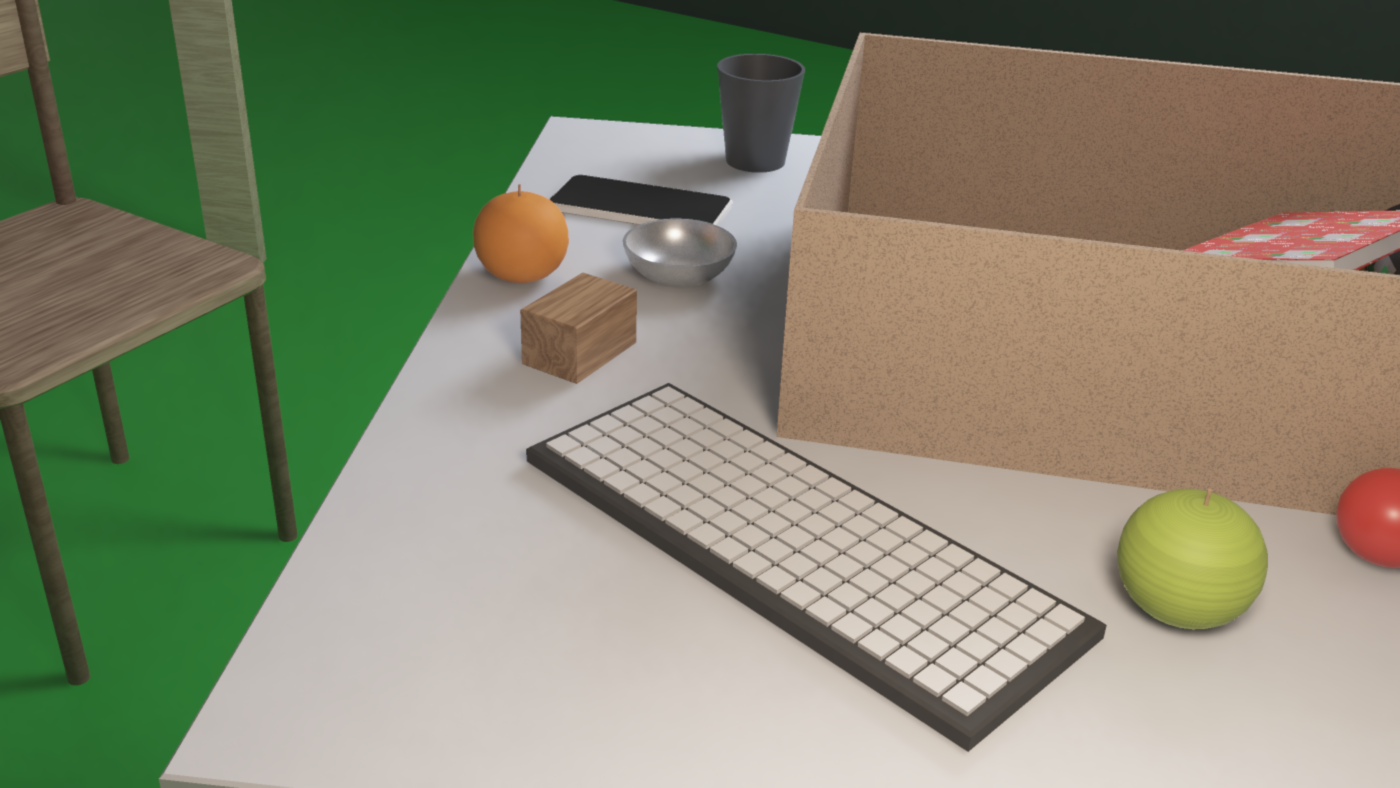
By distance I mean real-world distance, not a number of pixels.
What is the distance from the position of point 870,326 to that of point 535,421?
0.242m

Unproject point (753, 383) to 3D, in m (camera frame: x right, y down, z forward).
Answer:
(0.039, -0.008, 1.032)

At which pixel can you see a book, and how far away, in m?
[1313, 239], 1.030 m

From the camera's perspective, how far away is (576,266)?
1190 mm

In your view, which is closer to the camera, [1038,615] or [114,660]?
[1038,615]

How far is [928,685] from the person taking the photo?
2.413 ft

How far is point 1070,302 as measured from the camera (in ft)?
2.877

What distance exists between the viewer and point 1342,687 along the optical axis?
771 millimetres

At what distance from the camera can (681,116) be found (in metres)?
3.835

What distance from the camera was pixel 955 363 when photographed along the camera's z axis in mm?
914

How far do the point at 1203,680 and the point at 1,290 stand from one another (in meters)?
1.620

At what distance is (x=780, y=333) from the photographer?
43.32 inches

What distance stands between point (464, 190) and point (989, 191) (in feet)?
7.391

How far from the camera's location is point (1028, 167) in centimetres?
124.6

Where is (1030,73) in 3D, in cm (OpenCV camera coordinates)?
(28.4, -27.5, 120.4)

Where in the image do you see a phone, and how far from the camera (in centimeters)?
[637, 201], 129.4 centimeters

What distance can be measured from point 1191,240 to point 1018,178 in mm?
163

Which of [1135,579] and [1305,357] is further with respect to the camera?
[1305,357]
